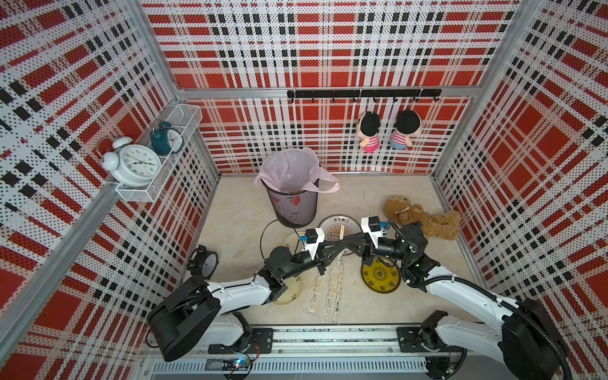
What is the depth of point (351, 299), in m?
0.840
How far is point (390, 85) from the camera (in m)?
0.917
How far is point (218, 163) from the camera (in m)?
1.222
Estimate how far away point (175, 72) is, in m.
0.867
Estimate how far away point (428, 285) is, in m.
0.573
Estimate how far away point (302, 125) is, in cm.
107.2
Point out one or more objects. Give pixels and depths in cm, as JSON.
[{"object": "black alarm clock", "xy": [202, 262], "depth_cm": 82.5}, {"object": "teal alarm clock", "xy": [166, 140], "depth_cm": 72.5}]
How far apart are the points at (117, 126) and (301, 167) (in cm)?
59.5
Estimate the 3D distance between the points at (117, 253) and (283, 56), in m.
0.815
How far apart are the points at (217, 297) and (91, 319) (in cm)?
39.5
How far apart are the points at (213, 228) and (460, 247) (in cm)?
108.0
